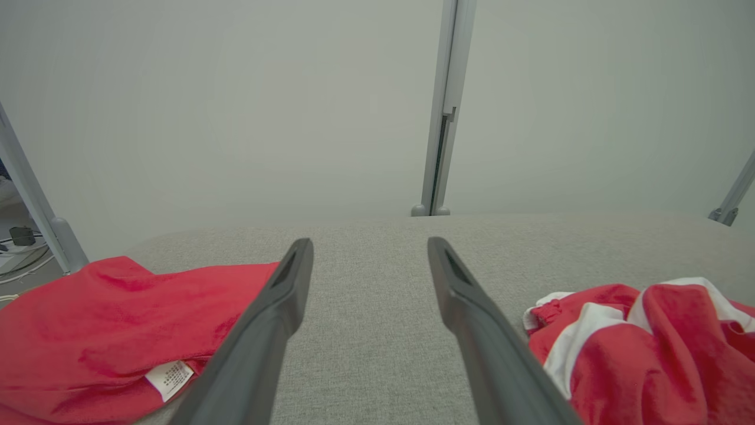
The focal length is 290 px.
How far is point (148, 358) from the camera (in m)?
0.198
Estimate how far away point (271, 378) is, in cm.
6.6
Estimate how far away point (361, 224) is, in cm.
46.0
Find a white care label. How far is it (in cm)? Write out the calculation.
Position in the image: (168, 376)
Edges: (156, 387), (186, 365)
Size in pixels = √((186 - 156)² + (387 - 365)²) = 37 px
True size ≈ 2.5 cm
Distance from the camera = focal length · true size / size in pixels = 290 · 2.5 / 37 = 19.6 cm
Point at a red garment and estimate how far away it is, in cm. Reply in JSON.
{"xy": [114, 320], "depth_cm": 21.5}
